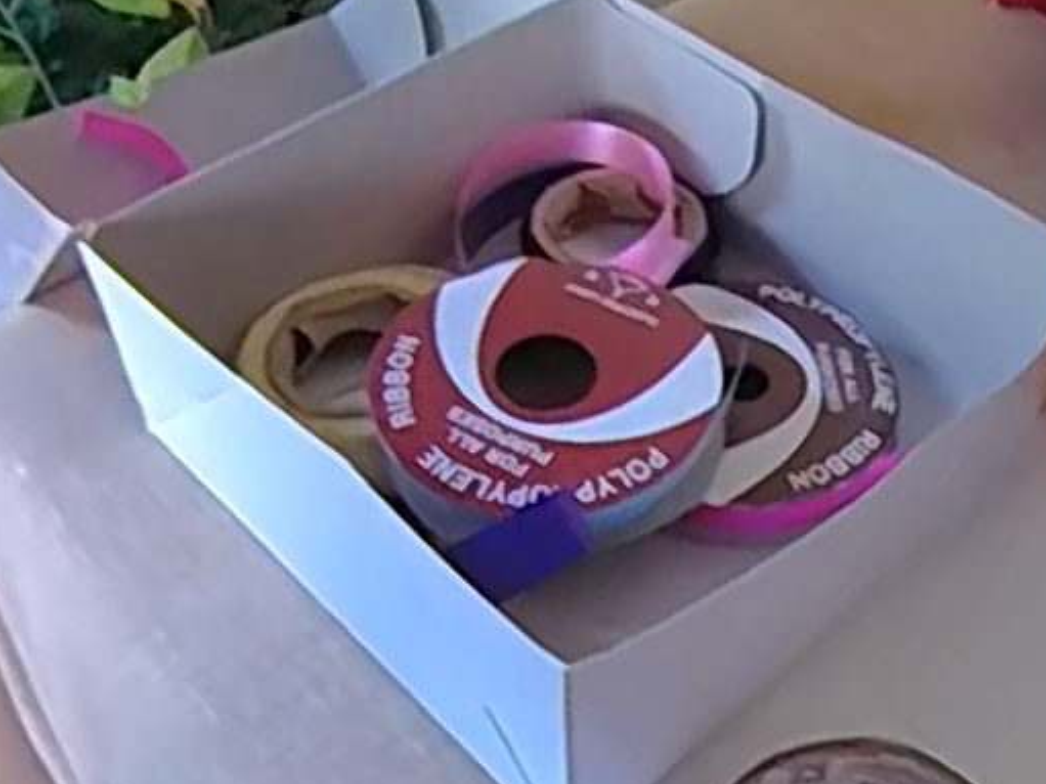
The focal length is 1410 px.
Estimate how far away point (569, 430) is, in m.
0.391
